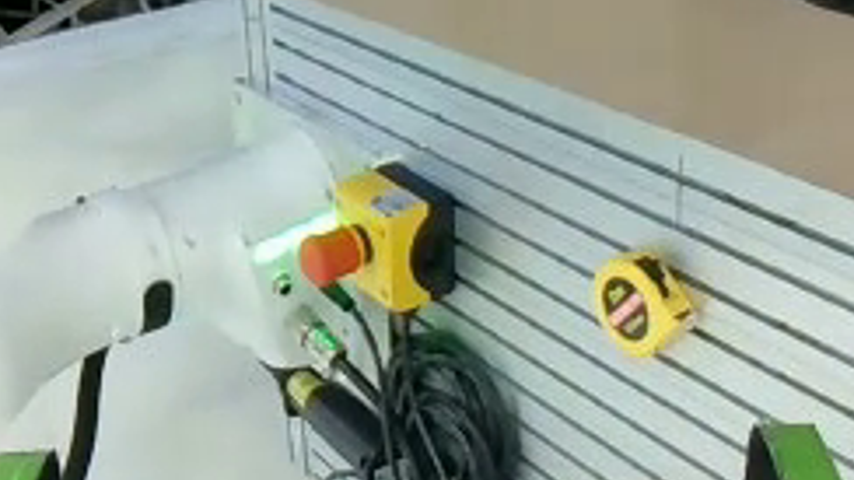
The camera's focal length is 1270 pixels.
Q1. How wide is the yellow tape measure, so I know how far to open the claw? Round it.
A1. 2 in.

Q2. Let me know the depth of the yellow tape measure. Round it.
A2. 28 in.

